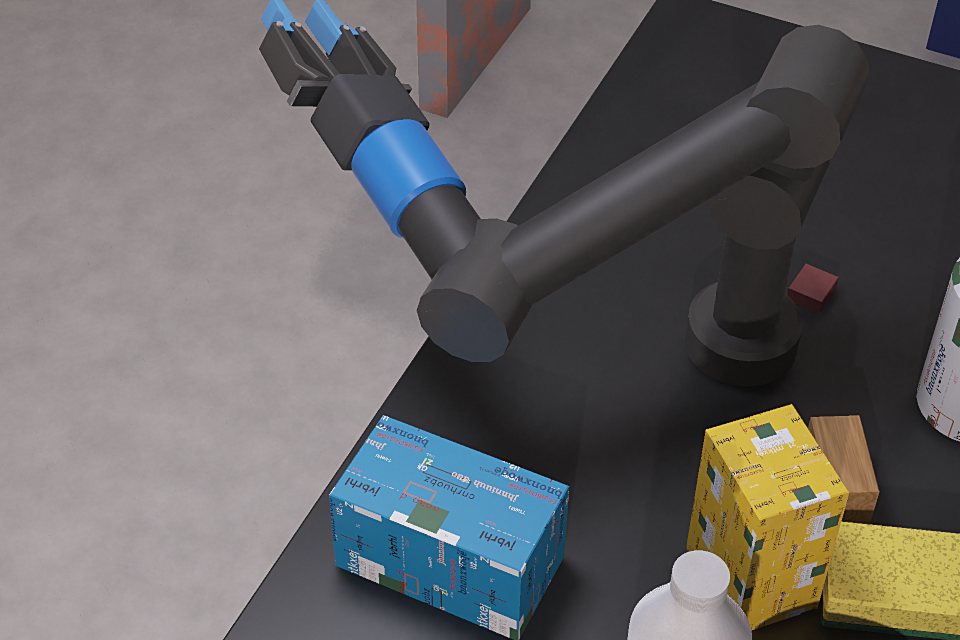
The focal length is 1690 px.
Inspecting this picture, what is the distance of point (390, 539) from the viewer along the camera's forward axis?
1.049 m

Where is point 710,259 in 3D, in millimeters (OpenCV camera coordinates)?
(177, -46, 1297)

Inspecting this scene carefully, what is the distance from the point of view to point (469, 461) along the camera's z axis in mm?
1063

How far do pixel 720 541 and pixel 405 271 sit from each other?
3.997 ft

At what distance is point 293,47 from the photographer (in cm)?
112.8

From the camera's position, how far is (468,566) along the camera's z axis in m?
1.030

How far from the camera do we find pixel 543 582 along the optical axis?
1.075m

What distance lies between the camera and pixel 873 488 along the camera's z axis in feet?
3.602

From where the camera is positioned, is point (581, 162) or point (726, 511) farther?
point (581, 162)

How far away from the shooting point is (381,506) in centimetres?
103.9

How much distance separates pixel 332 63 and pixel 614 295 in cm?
27.5

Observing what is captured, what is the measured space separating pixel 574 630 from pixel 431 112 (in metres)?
1.459

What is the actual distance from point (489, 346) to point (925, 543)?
30.9 cm

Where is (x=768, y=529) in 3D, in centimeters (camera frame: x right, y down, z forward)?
(16.9, 12.3, 98.8)

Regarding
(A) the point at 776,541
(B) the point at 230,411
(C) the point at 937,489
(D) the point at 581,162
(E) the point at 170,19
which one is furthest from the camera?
(E) the point at 170,19

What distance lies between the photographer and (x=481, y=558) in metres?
1.017
